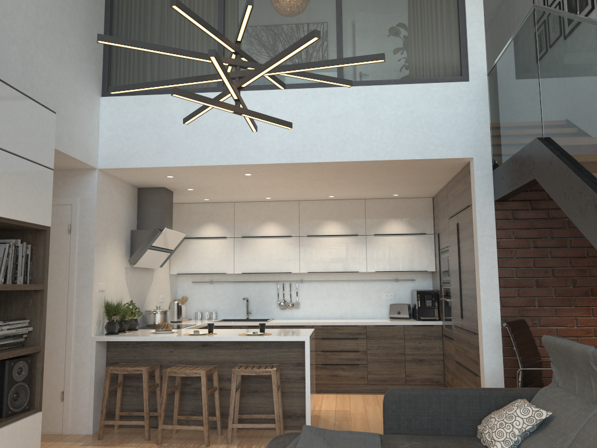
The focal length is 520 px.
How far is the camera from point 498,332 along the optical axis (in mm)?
4383

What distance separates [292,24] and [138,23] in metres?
1.52

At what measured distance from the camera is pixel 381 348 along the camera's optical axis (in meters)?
6.21

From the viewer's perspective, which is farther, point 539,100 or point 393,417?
point 539,100

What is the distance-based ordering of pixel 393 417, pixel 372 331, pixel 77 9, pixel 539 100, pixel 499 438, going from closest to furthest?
pixel 499 438
pixel 393 417
pixel 539 100
pixel 77 9
pixel 372 331

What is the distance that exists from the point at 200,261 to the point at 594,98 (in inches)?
200

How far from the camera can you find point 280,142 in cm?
474

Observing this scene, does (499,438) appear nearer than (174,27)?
Yes

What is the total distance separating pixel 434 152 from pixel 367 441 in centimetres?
268

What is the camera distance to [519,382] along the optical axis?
3.87 metres

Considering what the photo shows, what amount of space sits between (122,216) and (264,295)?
2.35m

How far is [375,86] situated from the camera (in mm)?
4726

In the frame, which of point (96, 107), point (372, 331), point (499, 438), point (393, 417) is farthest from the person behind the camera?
point (372, 331)

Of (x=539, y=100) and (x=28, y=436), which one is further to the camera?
(x=539, y=100)

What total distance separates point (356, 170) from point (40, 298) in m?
2.96

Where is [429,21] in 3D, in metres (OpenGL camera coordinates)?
(1.22, 1.88, -4.81)

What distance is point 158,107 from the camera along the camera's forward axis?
4883 mm

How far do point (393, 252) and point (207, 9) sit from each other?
11.8 ft

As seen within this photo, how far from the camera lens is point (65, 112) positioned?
4.31 metres

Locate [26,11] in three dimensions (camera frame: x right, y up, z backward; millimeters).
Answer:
(-2000, 1558, -3802)

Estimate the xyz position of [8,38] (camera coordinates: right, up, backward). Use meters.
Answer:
(-2.01, 1.29, -3.59)

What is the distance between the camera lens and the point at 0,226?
319cm

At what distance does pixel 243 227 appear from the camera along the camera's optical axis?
680 centimetres
